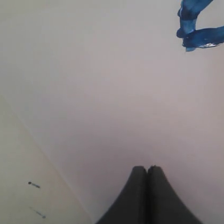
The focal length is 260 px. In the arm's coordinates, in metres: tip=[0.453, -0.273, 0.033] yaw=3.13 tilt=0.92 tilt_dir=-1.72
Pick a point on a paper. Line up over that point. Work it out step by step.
Paper: at (149, 106)
Where the gripper would land: (141, 193)
Gap right in the picture ≈ 0.003 m
Gap up in the picture ≈ 0.050 m
Picture right, in the arm's axes = (cos(yaw), sin(yaw)) = (cos(3.13), sin(3.13)) = (-1.000, 0.012)
Picture up, in the arm's axes = (-sin(yaw), cos(yaw)) = (-0.012, -1.000)
Move = gap right * picture right + gap up * picture up = 0.003 * (-1.000, 0.012) + 0.050 * (-0.012, -1.000) = (-0.004, -0.050) m
Target = tip + move = (0.453, -0.273) + (-0.004, -0.050) = (0.449, -0.323) m
Distance to move = sqrt((-0.004)^2 + (-0.050)^2) = 0.050 m
Lined up before the move (within 0.02 m)? 0.050 >= 0.02, so no
